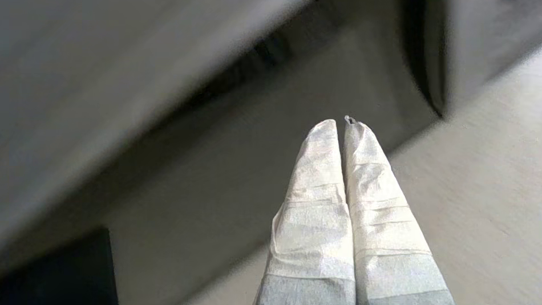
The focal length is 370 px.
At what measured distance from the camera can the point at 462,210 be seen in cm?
33.5

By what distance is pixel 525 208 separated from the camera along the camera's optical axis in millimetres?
317

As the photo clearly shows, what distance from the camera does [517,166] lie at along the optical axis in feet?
1.08

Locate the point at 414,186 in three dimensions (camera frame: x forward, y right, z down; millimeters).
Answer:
(356, 144, 34)

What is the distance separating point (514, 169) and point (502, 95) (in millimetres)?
78

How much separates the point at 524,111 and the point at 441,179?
0.11m

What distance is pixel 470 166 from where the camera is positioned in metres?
0.34

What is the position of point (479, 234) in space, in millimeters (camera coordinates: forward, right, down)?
(324, 194, 76)

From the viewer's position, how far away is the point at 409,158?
14.44 inches

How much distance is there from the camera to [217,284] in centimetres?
39.5

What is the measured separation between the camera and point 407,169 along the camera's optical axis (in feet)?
1.20

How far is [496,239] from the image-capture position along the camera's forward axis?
0.32 metres

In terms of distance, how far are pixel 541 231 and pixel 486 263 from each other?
0.06 m

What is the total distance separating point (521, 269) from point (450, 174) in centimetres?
10.3

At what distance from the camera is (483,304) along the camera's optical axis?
0.30 metres

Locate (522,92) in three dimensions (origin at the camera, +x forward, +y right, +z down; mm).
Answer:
(346, 253, -60)
